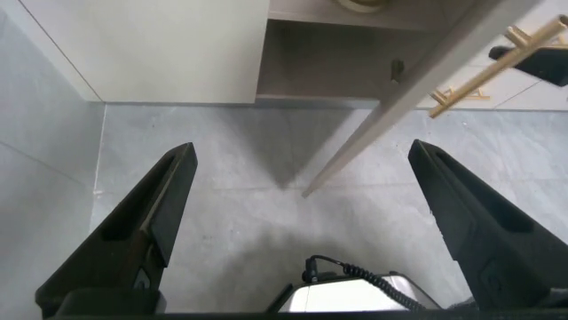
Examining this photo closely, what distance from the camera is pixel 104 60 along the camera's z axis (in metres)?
0.584

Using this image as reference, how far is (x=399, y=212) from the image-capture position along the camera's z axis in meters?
0.886

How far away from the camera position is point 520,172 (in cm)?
106.3

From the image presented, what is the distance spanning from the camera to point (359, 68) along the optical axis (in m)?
0.875

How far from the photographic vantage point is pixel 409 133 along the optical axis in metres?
1.008

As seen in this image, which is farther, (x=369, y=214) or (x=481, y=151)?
(x=481, y=151)

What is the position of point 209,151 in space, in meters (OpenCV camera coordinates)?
(-0.208, -0.040, 0.846)

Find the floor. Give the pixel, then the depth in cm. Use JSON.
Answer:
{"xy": [265, 178], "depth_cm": 84.9}

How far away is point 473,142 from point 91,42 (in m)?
1.214

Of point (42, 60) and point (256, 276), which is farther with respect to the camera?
point (256, 276)

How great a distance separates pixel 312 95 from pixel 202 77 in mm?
315

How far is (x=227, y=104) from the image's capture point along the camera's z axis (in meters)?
0.890

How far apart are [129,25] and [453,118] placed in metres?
1.089

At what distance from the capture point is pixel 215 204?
2.620ft

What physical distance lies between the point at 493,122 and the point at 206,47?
112.3 centimetres

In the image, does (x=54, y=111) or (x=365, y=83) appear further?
(x=365, y=83)

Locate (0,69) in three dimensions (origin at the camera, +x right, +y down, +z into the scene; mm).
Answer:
(-450, -154, 455)

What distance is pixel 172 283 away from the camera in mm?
718
